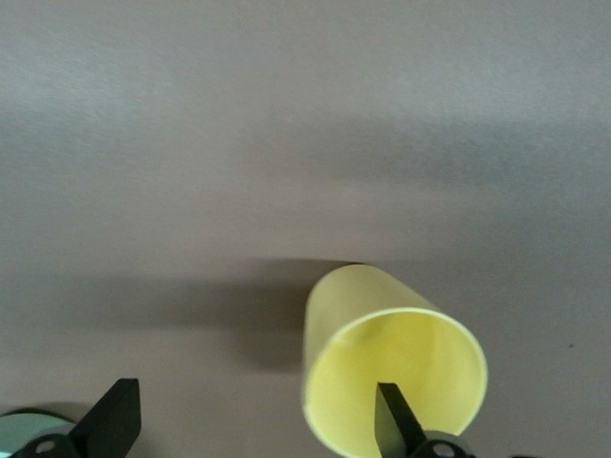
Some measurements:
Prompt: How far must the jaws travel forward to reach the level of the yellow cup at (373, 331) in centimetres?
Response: 7.2 cm

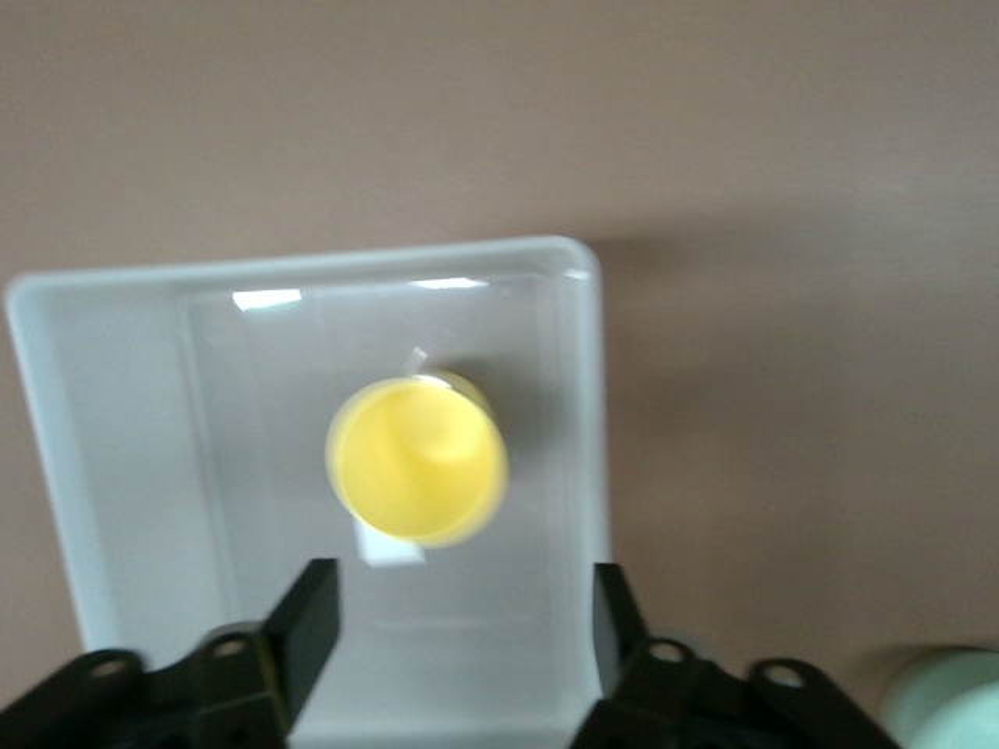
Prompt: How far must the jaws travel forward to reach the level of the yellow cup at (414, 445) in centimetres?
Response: 18.0 cm

